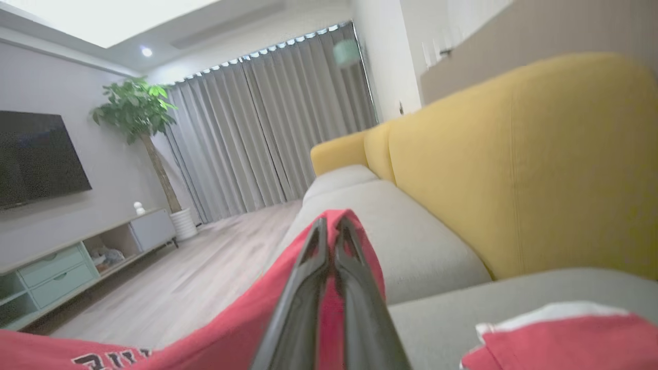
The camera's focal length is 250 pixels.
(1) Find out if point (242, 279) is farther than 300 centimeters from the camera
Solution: no
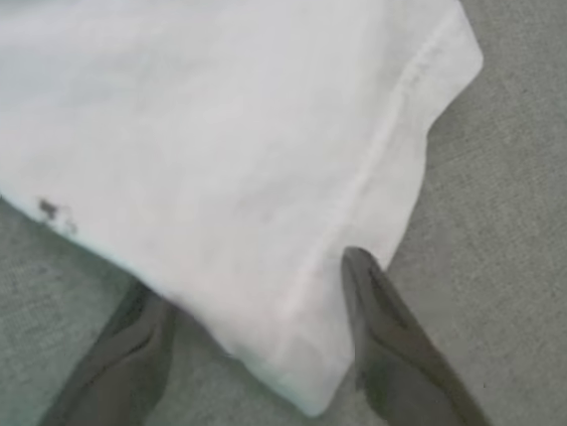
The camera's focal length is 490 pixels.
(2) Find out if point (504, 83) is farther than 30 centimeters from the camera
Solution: no
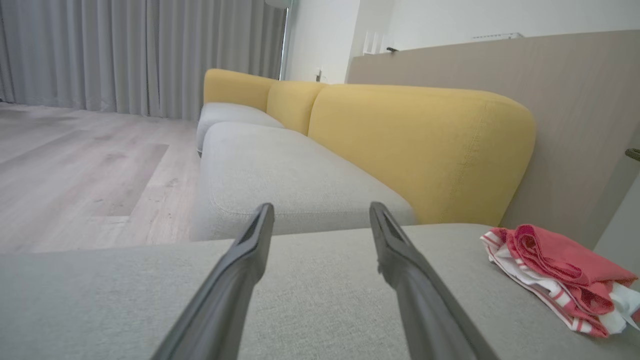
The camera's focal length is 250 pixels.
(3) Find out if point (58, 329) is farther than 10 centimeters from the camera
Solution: yes
